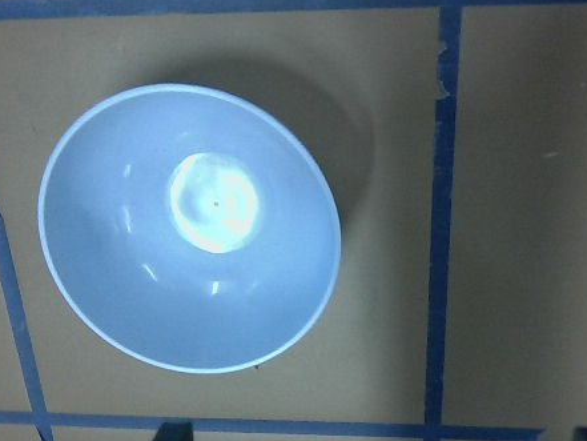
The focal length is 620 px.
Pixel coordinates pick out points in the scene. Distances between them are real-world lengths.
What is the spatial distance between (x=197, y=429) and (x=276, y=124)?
0.21m

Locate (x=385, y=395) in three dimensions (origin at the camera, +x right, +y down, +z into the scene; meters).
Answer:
(0.054, 0.102, 0.359)

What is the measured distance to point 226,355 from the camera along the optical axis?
310mm

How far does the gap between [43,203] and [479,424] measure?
0.27 meters

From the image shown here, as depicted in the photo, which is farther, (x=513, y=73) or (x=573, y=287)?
(x=573, y=287)

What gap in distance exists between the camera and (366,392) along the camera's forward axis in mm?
360

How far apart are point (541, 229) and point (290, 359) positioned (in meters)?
0.15

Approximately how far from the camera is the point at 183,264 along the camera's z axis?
0.33 metres

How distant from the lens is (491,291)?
32.7cm

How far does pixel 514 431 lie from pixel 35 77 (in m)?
0.33

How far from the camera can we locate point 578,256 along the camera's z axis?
313 millimetres

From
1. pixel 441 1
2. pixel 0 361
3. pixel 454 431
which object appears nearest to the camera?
pixel 441 1

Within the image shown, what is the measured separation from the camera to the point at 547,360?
33.7 centimetres

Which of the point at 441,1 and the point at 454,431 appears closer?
the point at 441,1

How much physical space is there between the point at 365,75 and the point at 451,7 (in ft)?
0.16

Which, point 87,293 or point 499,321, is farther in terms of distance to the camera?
point 499,321

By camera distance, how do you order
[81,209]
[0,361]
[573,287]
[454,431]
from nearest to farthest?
[81,209] < [573,287] < [454,431] < [0,361]

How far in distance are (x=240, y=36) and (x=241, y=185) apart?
2.79 inches

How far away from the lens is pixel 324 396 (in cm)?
36.4

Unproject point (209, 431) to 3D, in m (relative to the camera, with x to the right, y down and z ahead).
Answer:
(-0.051, 0.129, 0.380)

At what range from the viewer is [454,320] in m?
0.34

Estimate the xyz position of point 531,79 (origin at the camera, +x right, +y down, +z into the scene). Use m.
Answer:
(0.110, -0.065, 0.286)

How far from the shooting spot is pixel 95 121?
0.28 meters
